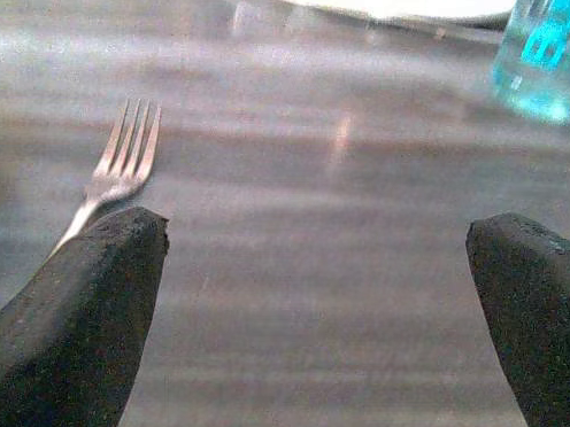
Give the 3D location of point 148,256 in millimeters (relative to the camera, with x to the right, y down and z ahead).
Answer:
(-26, 8, 89)

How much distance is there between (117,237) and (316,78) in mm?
226

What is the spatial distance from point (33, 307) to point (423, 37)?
1.137ft

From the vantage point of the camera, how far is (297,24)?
35.7 centimetres

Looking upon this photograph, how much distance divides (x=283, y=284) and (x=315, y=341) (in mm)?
24

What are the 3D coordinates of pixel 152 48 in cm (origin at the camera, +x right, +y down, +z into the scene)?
(-8.8, -11.0, 30.9)

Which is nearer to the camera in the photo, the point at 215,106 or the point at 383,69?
the point at 215,106

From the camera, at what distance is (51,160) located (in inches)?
8.01

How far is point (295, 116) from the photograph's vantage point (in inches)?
9.61

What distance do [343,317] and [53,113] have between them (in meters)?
0.183

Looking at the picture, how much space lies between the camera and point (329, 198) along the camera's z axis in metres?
0.192

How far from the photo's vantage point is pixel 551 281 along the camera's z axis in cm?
7.1

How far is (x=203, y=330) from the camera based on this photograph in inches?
5.52

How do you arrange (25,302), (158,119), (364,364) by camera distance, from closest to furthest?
(25,302) < (364,364) < (158,119)

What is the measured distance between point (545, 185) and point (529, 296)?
0.153 metres

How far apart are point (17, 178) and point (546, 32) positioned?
10.37 inches

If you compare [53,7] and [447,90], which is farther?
[53,7]

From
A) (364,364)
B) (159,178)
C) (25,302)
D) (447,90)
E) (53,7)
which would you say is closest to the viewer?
(25,302)

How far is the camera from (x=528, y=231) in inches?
3.43

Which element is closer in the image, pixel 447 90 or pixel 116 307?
pixel 116 307

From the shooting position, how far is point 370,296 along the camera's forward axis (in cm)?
15.2

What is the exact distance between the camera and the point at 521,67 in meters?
0.257

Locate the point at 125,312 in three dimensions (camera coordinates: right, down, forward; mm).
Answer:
(-26, 17, 77)
